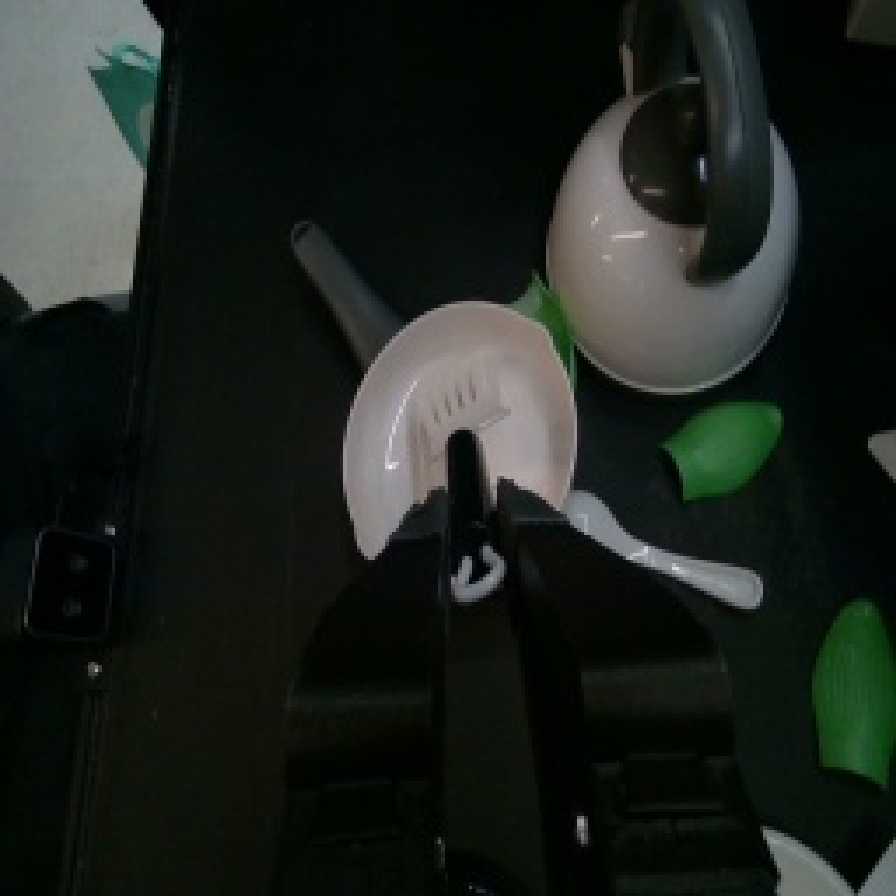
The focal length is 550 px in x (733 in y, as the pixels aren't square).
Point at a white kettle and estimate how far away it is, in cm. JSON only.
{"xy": [673, 239], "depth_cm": 24.2}
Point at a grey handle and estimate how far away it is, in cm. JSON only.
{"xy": [365, 323], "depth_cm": 32.1}
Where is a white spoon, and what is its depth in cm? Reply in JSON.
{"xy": [736, 586], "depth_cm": 26.3}
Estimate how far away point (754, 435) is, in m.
0.276
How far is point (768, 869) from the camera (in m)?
0.065
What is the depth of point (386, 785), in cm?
7.1
